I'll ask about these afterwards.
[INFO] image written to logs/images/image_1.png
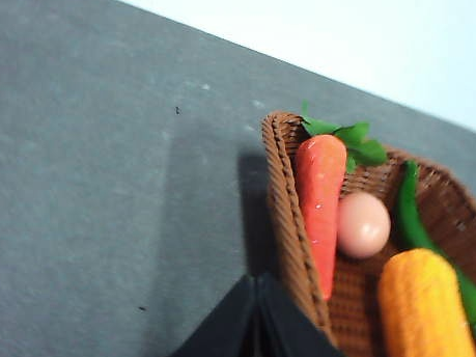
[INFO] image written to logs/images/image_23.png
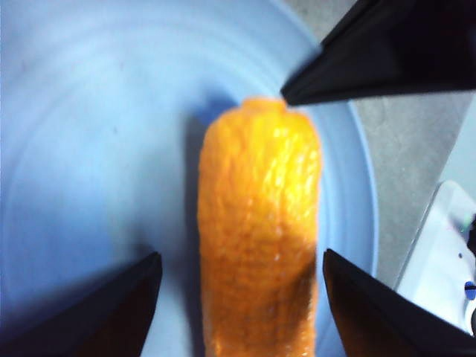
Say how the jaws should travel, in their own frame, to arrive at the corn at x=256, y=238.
3mm to the right, 14mm up, 8mm back
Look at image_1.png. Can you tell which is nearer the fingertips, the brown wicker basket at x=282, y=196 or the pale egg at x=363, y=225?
the brown wicker basket
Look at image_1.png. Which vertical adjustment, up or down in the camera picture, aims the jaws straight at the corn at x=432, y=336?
down
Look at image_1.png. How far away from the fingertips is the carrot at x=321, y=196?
roughly 219mm
